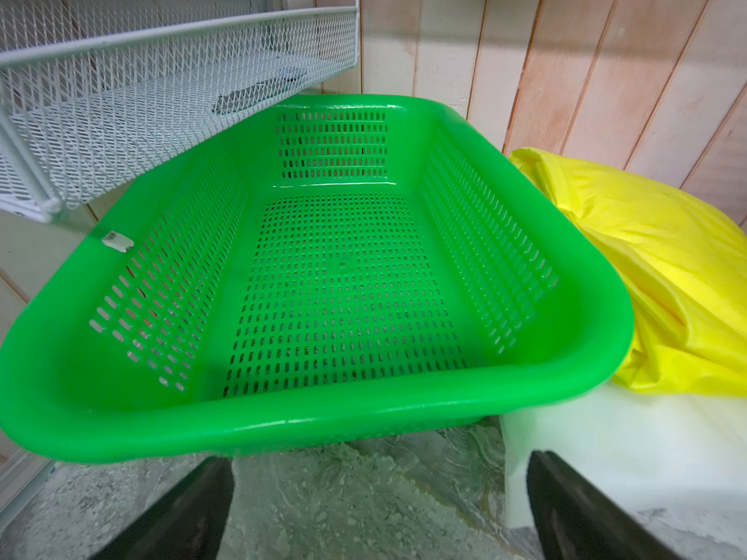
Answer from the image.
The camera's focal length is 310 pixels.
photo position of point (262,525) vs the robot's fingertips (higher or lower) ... Lower.
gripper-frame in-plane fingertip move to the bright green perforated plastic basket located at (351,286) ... 1.0 inches to the left / 1.6 inches down.
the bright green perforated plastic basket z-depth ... 10.8 inches.
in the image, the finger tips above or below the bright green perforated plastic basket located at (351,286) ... Below.
